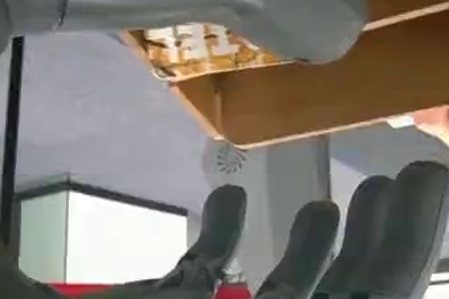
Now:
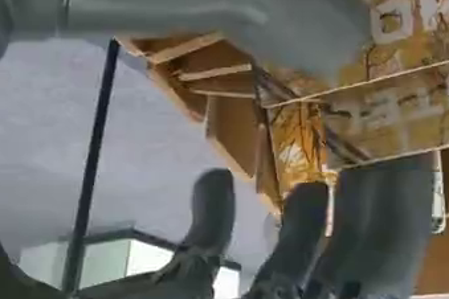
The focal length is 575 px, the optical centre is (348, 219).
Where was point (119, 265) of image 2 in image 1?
[59, 222]
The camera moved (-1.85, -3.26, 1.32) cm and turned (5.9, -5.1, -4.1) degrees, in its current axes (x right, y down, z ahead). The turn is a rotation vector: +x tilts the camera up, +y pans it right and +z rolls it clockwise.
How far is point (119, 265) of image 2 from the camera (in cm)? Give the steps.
In image 1: (59, 222)
Lens distortion: small
Corrected for the turn = (59, 222) rotated by (-5.9, 5.1, 4.1) degrees = (118, 262)
Disparity in y = 262 - 265 = -3 px, too small to triangulate
Depth by eye: about 276.1 cm
